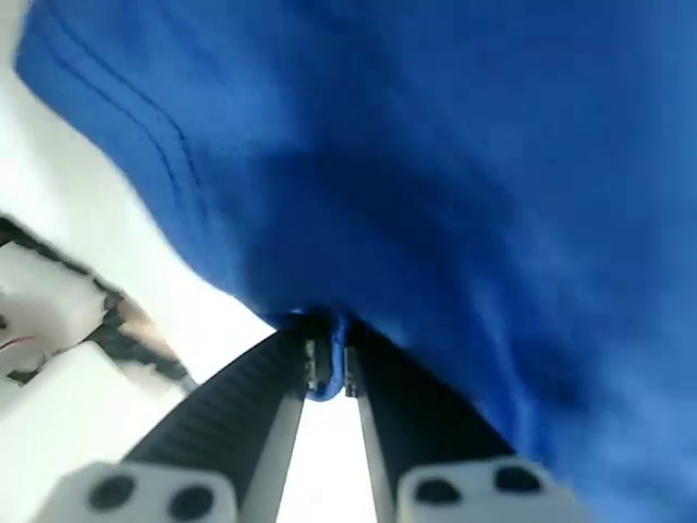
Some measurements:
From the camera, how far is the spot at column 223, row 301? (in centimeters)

14.6 cm

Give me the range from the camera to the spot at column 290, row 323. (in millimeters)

135 mm

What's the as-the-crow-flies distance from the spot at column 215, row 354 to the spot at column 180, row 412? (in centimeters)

7.7 cm

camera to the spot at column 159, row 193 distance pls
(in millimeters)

131 mm

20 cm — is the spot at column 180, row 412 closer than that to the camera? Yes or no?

yes

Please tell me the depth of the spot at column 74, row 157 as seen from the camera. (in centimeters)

13.9 cm

